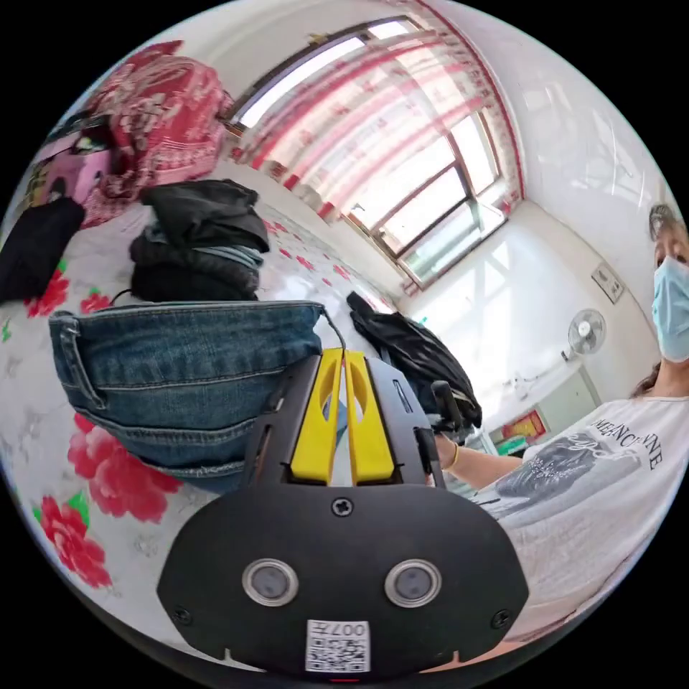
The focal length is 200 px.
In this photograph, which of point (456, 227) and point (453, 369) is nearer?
point (453, 369)

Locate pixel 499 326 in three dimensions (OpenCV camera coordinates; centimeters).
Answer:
(214.7, -33.8, 233.3)

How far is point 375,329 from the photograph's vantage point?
1226 mm

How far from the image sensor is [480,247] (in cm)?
253.5

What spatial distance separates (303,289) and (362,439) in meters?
1.068

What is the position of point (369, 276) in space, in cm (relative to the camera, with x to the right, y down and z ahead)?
(32.6, -102.7, 267.0)

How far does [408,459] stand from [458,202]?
147.06 inches

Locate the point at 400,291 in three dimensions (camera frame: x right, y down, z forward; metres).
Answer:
(0.885, -0.965, 3.134)

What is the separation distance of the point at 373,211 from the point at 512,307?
2287 millimetres

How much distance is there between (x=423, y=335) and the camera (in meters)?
1.227

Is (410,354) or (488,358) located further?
(488,358)

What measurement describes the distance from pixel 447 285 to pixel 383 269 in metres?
1.104

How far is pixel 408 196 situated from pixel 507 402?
3.061 metres

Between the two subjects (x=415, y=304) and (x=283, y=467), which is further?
(x=415, y=304)

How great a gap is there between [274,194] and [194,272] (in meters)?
1.562

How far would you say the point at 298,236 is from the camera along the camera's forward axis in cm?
167.2

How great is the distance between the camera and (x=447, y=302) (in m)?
2.854

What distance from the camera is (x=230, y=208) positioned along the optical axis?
0.398 m

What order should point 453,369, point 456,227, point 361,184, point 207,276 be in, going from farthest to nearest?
point 456,227
point 361,184
point 453,369
point 207,276

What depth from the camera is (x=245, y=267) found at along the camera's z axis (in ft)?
1.572

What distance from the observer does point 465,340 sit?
2.650 metres

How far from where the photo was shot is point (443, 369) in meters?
1.088

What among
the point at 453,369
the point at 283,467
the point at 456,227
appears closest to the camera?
the point at 283,467
